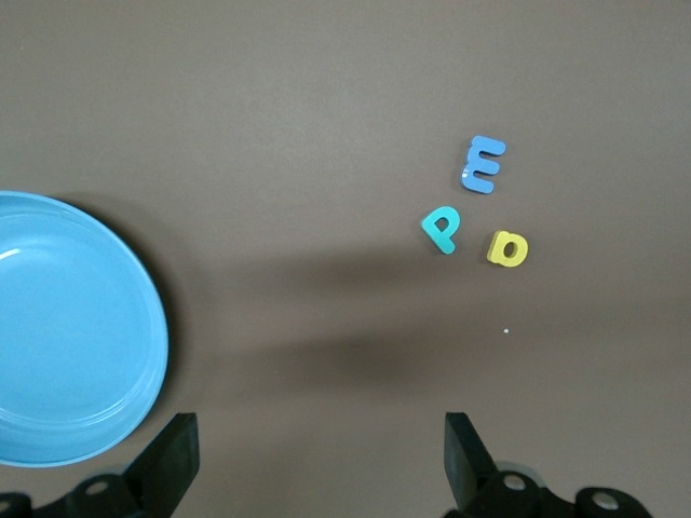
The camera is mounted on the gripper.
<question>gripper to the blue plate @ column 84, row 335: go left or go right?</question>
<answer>With respect to the fingers, the blue plate is located on the left.</answer>
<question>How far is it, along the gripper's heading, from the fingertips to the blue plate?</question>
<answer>The forward offset of the blue plate from the gripper's fingertips along the approach axis is 0.140 metres.</answer>
